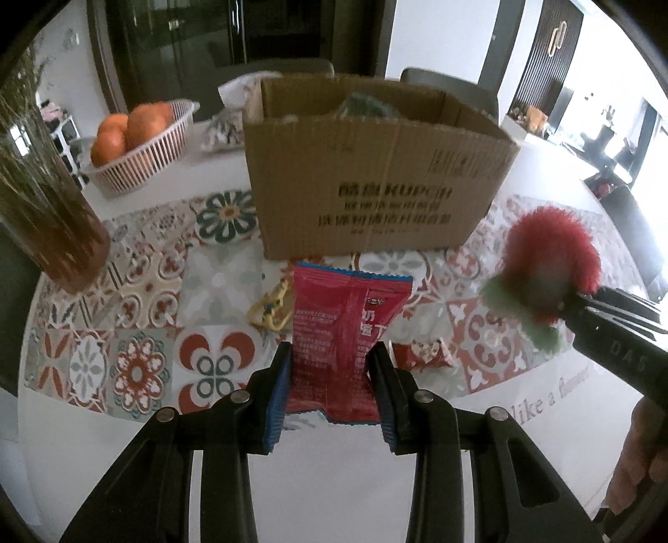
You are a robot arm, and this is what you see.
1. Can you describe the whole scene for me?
A black gripper reaches over a white table decorated with a patterned tile design, with a red packet between its jaws. An open cardboard box stands behind the packet, with a basket of orange fruit and a vase to the left. On the right, a hand holds another black tool beside a fluffy red and pale green object.
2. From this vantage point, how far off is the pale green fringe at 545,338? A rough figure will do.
113 mm
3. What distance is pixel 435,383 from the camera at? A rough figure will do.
210 mm
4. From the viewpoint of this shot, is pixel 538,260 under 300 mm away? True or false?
true
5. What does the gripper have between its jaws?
It has a shiny red packet with blue edges between its jaws.
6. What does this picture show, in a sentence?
It shows a black two-jawed gripper at a red packet on a tile-patterned table, in front of an open cardboard box and near a basket of orange fruit.
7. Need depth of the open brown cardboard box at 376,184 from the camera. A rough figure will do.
188 mm
